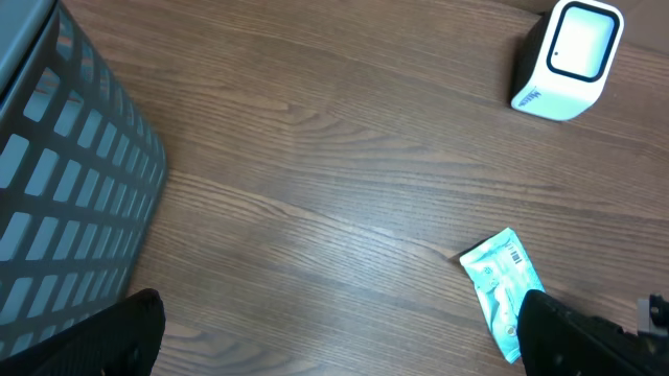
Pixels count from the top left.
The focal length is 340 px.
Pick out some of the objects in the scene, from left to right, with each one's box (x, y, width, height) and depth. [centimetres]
gray plastic basket: [0, 0, 167, 359], 22.6 cm
blue plastic packet: [460, 228, 85, 135], 40.1 cm
white black box device: [511, 0, 113, 121], 40.3 cm

